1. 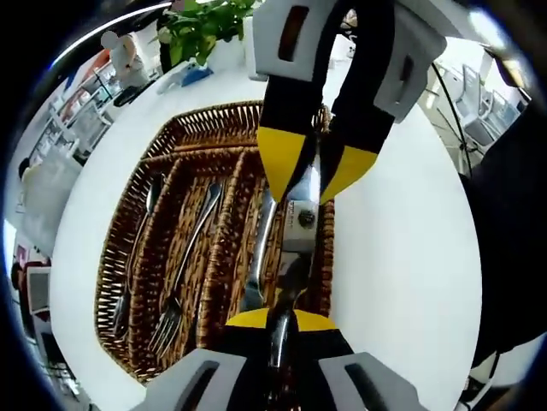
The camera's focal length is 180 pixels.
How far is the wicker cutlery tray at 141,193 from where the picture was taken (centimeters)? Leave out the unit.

19.2

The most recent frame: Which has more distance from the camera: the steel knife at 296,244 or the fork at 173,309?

fork

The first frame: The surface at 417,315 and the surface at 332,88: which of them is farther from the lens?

surface at 332,88

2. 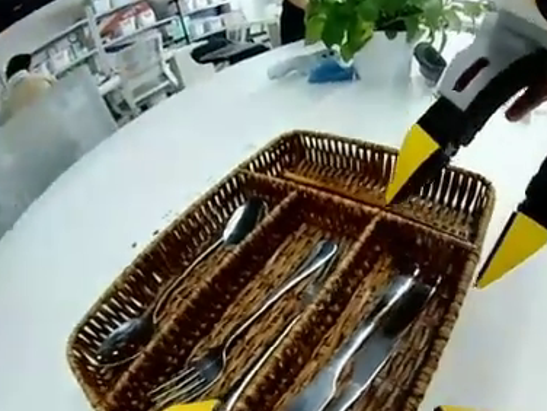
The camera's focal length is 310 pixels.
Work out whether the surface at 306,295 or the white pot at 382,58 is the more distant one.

white pot at 382,58

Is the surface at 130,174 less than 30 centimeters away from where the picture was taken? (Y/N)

N

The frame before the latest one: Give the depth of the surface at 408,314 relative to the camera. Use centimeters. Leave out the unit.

13.5

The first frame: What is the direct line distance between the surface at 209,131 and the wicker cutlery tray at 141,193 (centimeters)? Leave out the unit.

14.2

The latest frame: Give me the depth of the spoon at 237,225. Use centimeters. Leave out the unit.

30.3

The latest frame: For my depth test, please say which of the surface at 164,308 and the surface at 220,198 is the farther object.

surface at 220,198

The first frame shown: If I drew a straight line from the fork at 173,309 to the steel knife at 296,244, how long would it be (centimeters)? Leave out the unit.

15.2

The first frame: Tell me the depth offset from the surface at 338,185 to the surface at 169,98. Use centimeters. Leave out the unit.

29.0

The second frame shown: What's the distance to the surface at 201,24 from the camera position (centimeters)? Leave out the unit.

394.9

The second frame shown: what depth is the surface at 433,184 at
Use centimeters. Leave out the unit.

28.6

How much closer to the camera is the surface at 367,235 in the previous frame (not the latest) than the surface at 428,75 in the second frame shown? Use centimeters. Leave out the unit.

43.1

